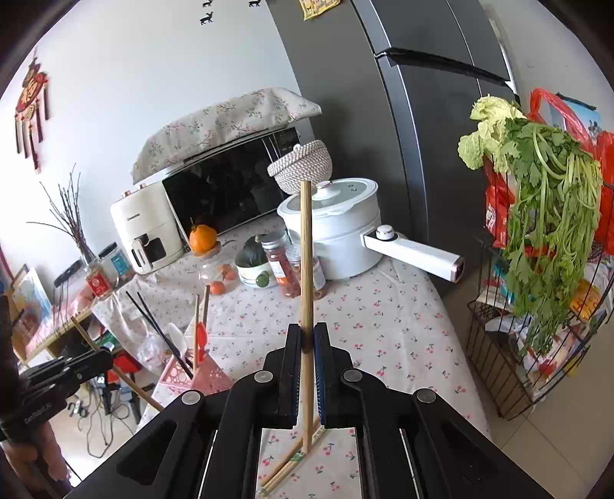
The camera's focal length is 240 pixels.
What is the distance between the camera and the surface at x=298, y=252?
18.1 inches.

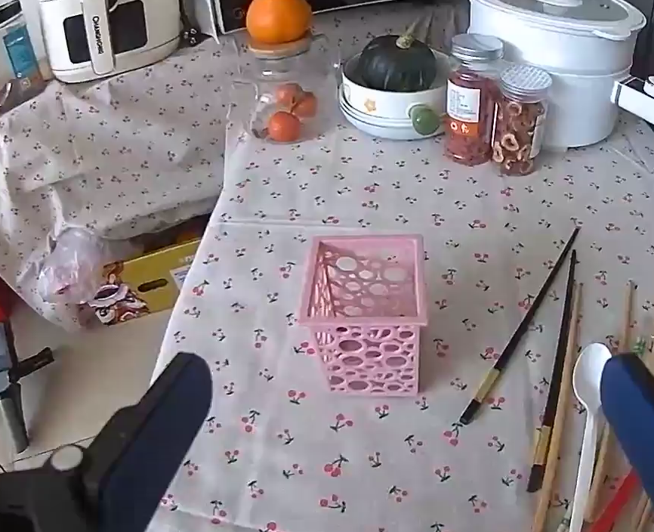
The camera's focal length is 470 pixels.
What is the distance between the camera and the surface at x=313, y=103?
24.2 inches.

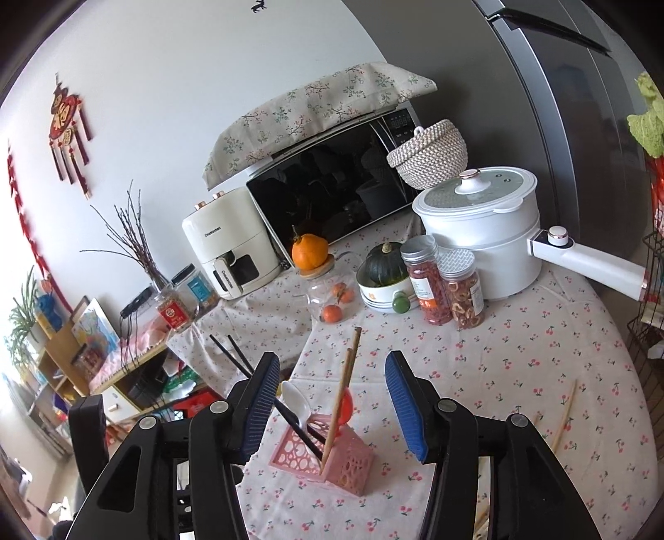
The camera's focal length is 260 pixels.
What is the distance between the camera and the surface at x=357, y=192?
23.4 inches.

